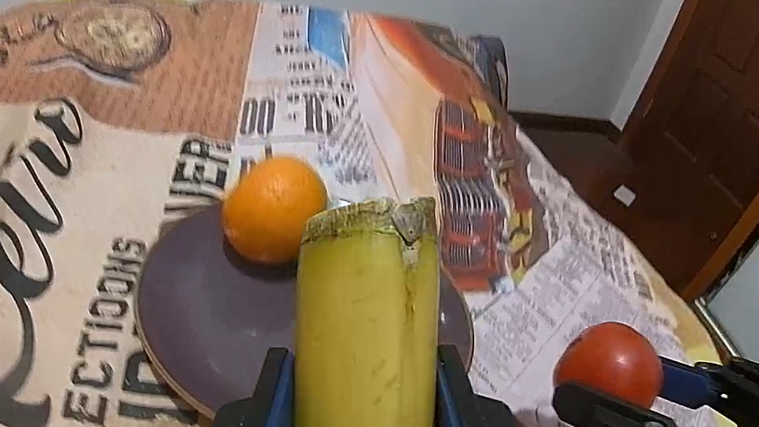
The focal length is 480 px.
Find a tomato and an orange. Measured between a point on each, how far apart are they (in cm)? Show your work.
Tomato: pixel (614, 360), depth ≈ 17.1 cm
Orange: pixel (266, 211), depth ≈ 26.6 cm
Difference across the image ≈ 16.8 cm
Depth difference = 26.6 − 17.1 = 9.5 cm
Distance = √(difference across the image² + depth difference²) = √(16.8² + 9.5²) = 19.3 cm
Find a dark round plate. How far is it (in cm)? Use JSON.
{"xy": [213, 311], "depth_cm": 26.0}
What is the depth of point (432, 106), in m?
0.472
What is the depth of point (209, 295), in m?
0.266
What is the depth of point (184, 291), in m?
0.258
